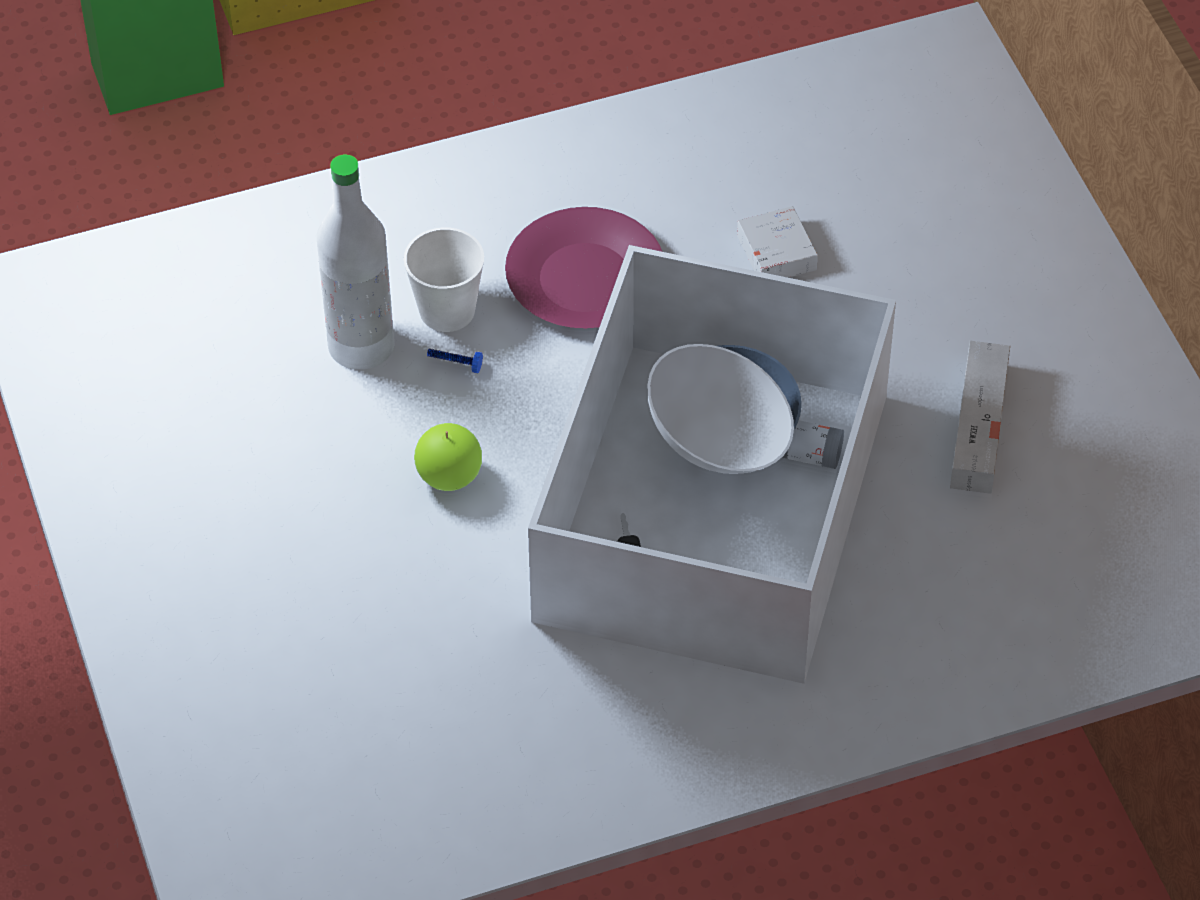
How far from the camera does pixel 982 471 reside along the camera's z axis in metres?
3.718

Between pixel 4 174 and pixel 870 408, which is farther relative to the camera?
pixel 4 174

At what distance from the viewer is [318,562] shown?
12.112ft

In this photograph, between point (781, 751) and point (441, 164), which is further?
point (441, 164)

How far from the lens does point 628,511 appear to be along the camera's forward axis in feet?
12.233

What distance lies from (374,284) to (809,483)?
0.527 m

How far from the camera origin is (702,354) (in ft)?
12.165

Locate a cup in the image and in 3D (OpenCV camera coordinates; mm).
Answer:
(445, 276), at (-177, -199, 3909)

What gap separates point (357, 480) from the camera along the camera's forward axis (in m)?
3.760

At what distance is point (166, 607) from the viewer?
11.996 ft

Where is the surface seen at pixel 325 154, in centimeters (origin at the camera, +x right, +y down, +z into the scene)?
(-42.1, -45.3, 522.1)

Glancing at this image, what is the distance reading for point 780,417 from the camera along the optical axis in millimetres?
3697

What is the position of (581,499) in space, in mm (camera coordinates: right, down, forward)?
(-20, 54, 3739)

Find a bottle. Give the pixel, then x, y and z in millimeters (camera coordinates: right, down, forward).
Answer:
(816, 444), at (237, -6, 3734)

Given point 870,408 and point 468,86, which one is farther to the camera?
point 468,86

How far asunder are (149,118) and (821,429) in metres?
1.859

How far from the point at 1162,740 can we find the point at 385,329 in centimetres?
116.8

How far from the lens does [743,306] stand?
376.1 centimetres

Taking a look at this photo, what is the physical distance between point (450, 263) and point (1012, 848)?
1172 mm
